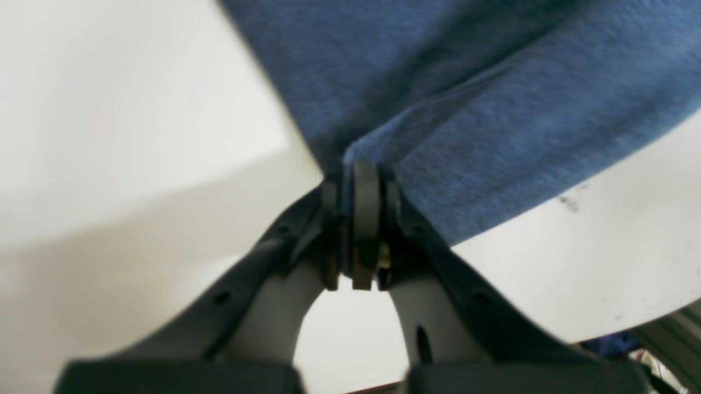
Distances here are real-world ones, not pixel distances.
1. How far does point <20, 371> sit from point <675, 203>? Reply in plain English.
Approximately 474 millimetres.
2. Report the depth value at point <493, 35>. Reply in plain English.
Estimated at 150 millimetres.
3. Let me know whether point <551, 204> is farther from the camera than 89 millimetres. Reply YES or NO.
YES.
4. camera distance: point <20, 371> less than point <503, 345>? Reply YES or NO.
NO.
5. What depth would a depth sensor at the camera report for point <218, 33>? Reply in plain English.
About 167 millimetres from the camera.
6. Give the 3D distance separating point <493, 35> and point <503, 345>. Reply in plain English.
Somewhere around 152 millimetres.
